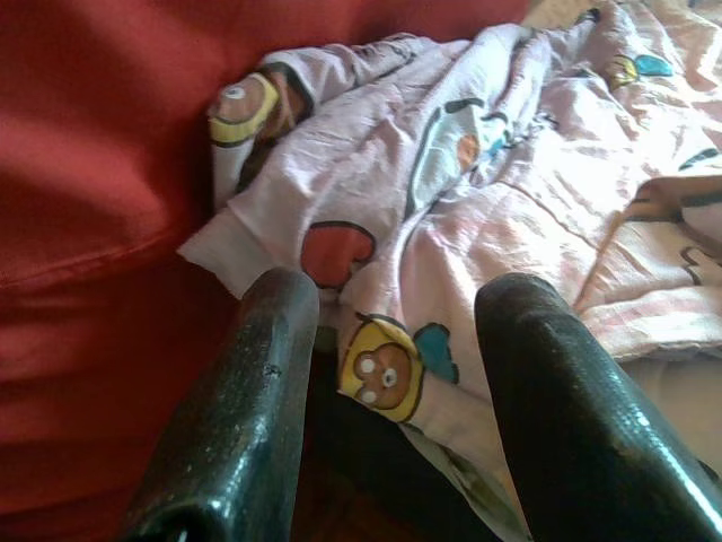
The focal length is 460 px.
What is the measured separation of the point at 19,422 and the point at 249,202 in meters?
0.225

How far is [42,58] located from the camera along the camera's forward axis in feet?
0.627

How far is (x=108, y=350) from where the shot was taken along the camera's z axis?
34.1cm

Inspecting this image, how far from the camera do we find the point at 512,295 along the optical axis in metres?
0.091

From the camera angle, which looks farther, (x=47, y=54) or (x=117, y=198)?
(x=117, y=198)

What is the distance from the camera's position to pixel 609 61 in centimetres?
59.0

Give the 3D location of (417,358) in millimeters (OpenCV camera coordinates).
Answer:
(41, 66, 339)

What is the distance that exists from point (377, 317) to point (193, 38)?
209mm

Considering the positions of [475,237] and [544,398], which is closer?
[544,398]

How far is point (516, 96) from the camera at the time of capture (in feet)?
1.490

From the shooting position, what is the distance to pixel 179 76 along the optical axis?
260 millimetres

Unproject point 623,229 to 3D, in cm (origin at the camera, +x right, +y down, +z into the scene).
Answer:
(20.3, -3.1, 35.1)

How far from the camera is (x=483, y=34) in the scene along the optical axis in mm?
491

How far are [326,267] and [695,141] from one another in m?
0.445

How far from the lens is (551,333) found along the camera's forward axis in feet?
0.240

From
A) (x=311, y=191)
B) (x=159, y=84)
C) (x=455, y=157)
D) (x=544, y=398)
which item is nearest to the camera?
(x=544, y=398)

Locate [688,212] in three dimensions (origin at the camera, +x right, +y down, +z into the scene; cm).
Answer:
(25.0, -4.4, 34.4)

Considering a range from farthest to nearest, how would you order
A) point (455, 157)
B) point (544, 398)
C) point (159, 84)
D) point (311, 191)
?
point (455, 157)
point (311, 191)
point (159, 84)
point (544, 398)

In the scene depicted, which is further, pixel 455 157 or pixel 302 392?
pixel 455 157

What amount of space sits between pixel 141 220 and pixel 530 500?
28.8 centimetres

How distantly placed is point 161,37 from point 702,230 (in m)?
0.381

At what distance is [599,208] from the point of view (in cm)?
38.3

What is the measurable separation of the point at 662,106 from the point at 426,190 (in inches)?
14.76
